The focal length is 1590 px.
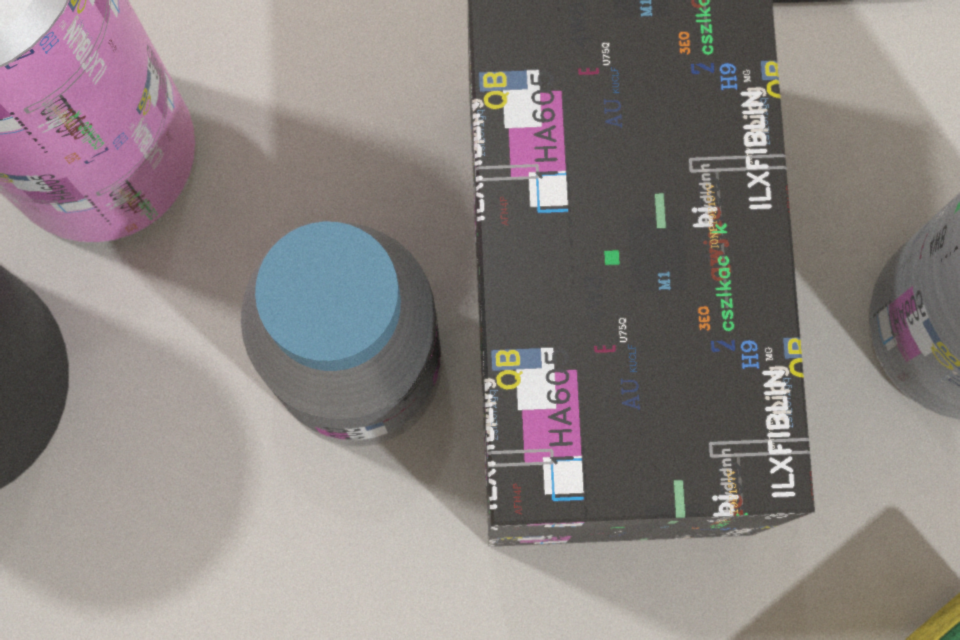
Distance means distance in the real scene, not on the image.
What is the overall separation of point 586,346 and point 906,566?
12.7 cm

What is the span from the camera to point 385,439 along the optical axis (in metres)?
0.414

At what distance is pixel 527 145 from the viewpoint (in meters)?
0.350

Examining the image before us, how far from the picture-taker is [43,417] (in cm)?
40.4

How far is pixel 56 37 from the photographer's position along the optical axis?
1.011ft

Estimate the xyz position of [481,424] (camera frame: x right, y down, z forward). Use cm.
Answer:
(0.0, 2.8, 41.9)

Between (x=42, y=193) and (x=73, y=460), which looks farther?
(x=73, y=460)

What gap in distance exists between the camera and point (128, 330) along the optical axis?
424mm

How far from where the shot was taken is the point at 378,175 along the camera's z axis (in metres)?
0.432

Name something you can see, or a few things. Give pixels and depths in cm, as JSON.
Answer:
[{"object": "bottle", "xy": [344, 332], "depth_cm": 33.2}]

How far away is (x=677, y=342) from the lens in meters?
0.341

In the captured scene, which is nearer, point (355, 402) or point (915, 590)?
point (355, 402)

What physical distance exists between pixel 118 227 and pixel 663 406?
16.0 cm

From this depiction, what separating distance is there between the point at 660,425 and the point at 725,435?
0.014m

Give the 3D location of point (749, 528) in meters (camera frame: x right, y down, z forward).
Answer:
(0.065, 0.050, 0.382)

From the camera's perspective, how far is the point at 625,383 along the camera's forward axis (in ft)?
1.114

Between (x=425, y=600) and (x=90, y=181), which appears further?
(x=425, y=600)

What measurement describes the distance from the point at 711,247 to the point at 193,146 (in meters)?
0.155
